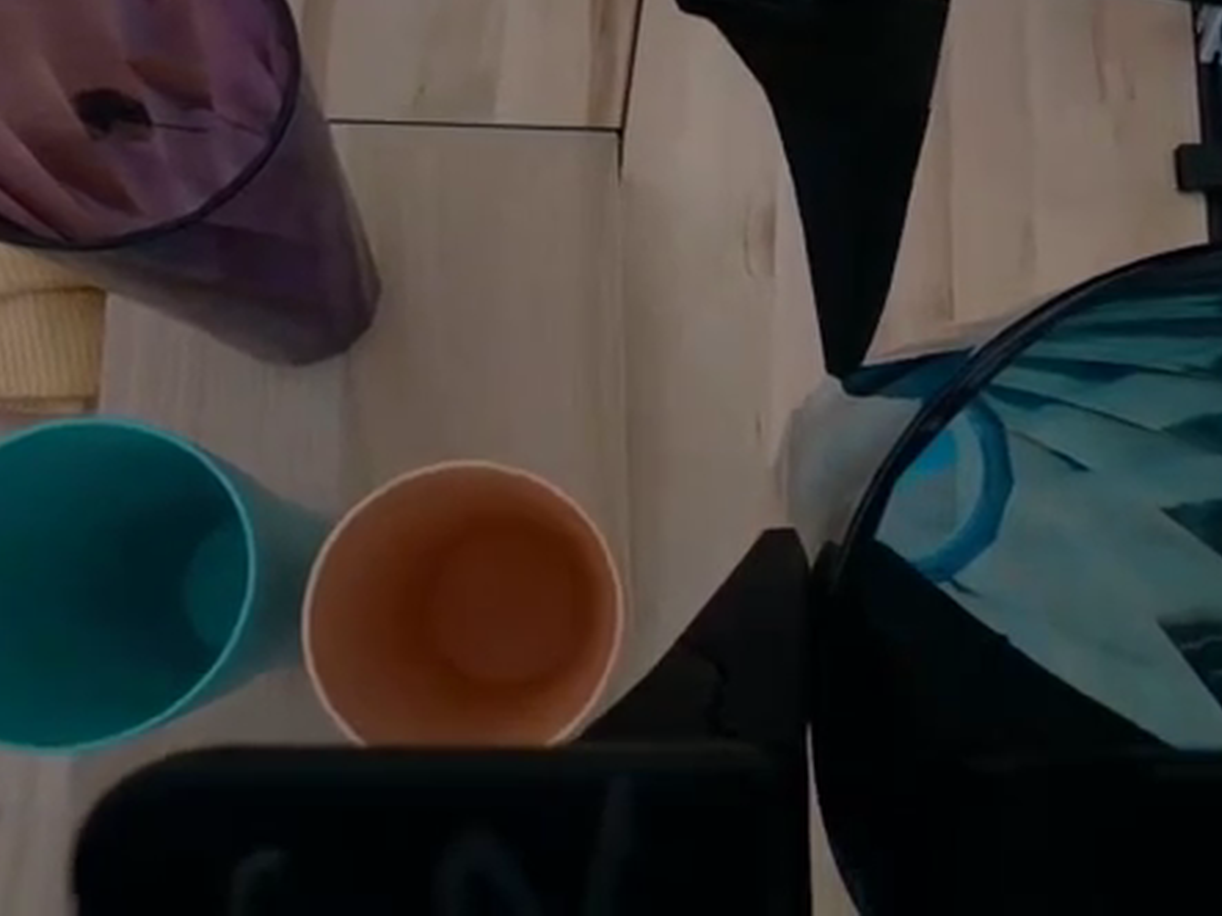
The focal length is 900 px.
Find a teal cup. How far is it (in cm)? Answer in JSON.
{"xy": [62, 586], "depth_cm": 24.4}
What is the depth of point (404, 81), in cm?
41.7
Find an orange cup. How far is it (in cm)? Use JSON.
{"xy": [467, 608], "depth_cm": 33.3}
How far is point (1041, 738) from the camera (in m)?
0.06
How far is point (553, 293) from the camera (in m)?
0.37
